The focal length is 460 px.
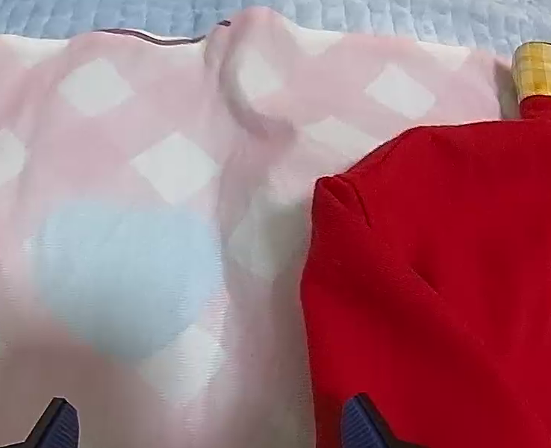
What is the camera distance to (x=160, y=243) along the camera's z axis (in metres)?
0.206

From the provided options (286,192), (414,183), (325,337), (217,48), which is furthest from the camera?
(217,48)

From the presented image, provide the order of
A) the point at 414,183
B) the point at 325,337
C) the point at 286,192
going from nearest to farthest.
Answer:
the point at 325,337, the point at 414,183, the point at 286,192

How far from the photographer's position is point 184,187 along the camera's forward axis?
0.222m

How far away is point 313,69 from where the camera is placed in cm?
26.0

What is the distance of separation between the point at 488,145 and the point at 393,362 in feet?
0.351

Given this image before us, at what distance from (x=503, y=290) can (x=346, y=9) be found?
0.736ft

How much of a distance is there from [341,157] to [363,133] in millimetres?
24

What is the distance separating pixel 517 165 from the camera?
18.3cm

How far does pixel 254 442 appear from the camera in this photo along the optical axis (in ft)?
0.547

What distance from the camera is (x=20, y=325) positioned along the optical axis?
0.576 feet

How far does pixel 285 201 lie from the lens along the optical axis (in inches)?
8.50

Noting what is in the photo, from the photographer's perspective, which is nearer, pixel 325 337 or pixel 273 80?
pixel 325 337

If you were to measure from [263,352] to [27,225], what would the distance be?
0.125 metres

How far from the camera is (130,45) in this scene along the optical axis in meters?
0.261

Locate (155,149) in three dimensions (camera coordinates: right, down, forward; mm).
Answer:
(-60, -39, 230)

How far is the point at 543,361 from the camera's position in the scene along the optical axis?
15.4 centimetres

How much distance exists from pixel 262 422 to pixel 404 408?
65 millimetres

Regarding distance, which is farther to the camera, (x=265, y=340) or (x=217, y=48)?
(x=217, y=48)

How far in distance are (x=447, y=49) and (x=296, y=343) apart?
233mm

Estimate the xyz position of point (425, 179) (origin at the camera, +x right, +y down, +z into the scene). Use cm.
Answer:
(6.0, -1.8, 17.6)

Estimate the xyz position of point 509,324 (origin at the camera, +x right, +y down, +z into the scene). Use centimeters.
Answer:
(9.0, 3.4, 15.7)
